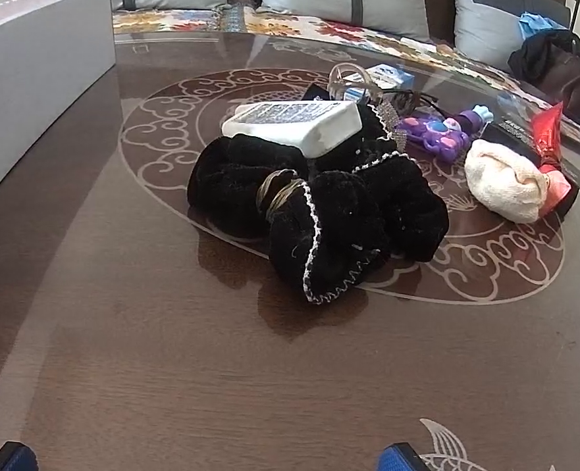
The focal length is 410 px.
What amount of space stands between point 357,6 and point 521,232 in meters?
1.14

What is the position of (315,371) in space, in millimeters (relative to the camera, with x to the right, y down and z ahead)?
(10, 51, 148)

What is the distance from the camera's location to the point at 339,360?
0.506 ft

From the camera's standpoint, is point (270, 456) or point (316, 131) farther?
point (316, 131)

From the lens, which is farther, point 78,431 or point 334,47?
point 334,47

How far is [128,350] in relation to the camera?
141 mm

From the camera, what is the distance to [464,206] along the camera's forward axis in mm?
268

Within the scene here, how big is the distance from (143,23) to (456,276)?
3.289ft

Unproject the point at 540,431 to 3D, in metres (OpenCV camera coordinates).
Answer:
(0.120, 0.077, 0.144)

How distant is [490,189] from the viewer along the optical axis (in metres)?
0.25

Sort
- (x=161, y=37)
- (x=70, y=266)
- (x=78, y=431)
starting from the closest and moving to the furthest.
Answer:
(x=78, y=431) < (x=70, y=266) < (x=161, y=37)

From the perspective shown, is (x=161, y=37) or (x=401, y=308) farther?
(x=161, y=37)

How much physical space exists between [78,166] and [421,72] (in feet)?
1.66

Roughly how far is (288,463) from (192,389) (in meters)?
0.04

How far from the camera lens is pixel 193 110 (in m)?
0.31

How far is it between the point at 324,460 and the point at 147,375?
0.07m

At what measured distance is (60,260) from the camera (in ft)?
0.56

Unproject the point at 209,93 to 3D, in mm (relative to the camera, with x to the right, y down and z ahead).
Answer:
(-66, -131, 346)

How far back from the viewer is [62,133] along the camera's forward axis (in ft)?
0.88

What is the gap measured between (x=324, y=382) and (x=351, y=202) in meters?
0.07

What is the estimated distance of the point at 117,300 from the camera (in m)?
0.16

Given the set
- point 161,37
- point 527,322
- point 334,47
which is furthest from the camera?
point 334,47

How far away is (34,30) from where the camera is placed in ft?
0.73
